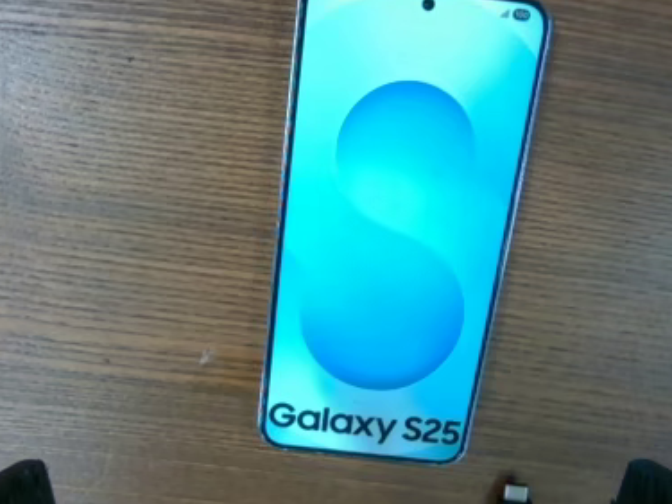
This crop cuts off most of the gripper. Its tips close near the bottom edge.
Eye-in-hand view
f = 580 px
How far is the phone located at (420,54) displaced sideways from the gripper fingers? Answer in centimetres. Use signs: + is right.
2.3

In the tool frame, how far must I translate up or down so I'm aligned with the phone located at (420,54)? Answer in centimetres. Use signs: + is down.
-5.9

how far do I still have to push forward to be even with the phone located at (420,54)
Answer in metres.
0.106

